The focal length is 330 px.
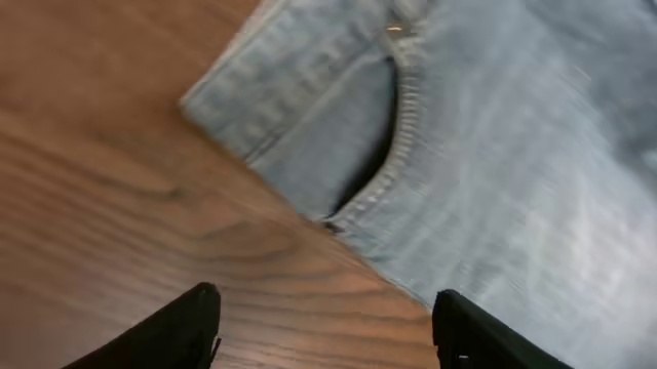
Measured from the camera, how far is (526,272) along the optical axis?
222mm

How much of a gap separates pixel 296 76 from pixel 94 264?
14.4 centimetres

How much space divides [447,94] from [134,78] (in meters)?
0.171

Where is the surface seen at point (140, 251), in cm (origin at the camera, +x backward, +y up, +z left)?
(-17.5, -3.5, 10.0)

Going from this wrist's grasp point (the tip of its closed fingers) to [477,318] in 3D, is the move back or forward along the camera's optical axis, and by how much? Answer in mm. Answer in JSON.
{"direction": "back", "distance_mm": 22}

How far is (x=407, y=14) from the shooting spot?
0.189 metres

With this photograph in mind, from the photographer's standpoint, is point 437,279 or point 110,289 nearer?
point 110,289

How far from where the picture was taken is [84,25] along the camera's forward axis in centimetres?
15.9

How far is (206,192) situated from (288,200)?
0.044 m

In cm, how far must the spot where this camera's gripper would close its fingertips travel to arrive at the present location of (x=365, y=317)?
12.0

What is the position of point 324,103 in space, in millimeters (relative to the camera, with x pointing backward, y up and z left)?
(-185, 46, 3)

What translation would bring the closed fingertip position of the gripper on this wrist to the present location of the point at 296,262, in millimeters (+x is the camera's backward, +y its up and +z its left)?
(-96, -11, 18)

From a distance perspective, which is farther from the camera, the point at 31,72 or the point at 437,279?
the point at 437,279

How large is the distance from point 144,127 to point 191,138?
2.3 cm

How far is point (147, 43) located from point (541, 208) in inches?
9.95

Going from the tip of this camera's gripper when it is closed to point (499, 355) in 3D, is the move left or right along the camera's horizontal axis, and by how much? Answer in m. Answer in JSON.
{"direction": "right", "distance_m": 0.033}

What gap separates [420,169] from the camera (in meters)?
0.200

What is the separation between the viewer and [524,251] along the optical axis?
8.65 inches

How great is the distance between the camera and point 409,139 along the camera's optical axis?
0.644 ft

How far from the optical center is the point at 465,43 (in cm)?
19.7

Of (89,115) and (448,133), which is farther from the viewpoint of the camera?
(448,133)

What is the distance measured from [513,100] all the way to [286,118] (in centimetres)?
14.2

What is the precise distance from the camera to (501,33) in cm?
20.1

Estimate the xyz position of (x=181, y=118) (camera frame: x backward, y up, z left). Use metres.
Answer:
(-0.172, 0.035, 0.077)

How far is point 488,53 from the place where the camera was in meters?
0.201
